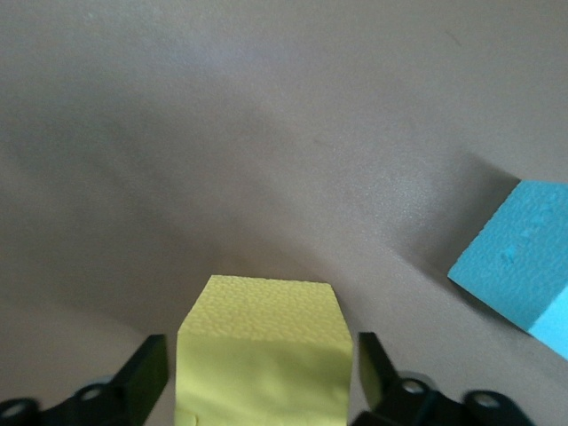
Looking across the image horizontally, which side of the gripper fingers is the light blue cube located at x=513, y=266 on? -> right
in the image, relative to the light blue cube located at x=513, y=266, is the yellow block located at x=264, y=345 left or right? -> left
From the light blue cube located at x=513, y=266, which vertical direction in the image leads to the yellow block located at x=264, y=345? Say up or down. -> down
